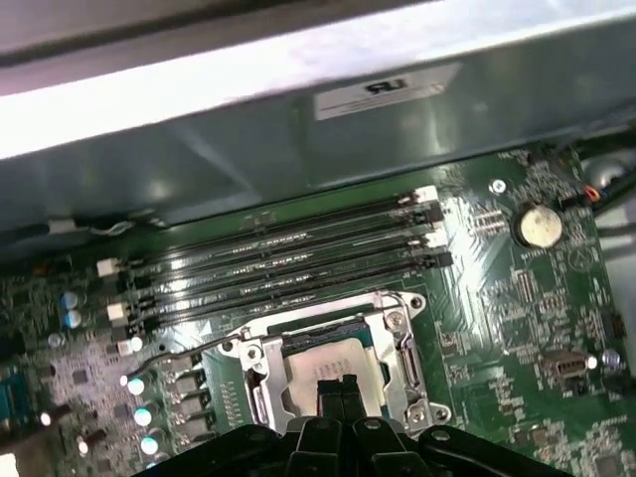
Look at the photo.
Input: Report the depth value at pixel (94, 417).
(A) 2 inches
(B) 4 inches
(C) 16 inches
(D) 7 inches
Output: D
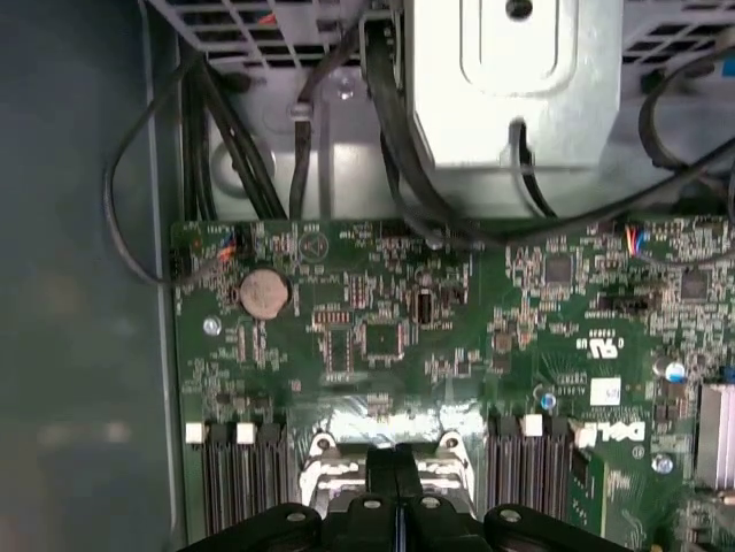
Input: Report the depth value at pixel (331, 240).
(A) 11 inches
(B) 16 inches
(C) 7 inches
(D) 24 inches
Output: C
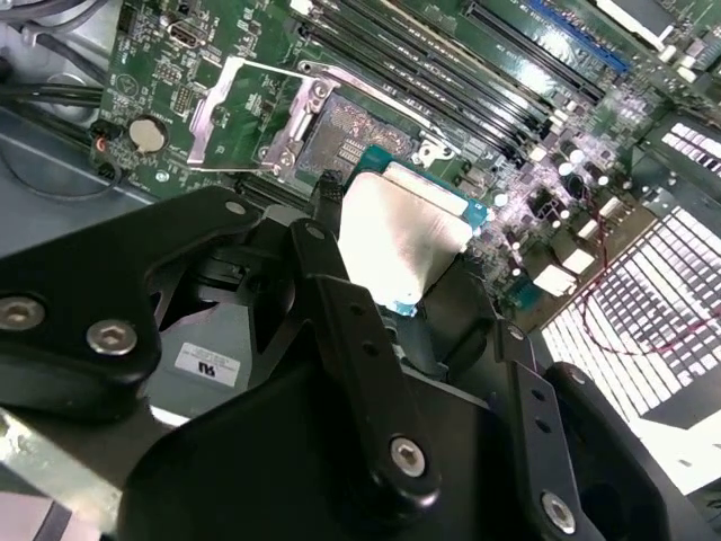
Input: Report the depth value at pixel (613, 411).
(A) 1 inch
(B) 2 inches
(C) 4 inches
Output: C
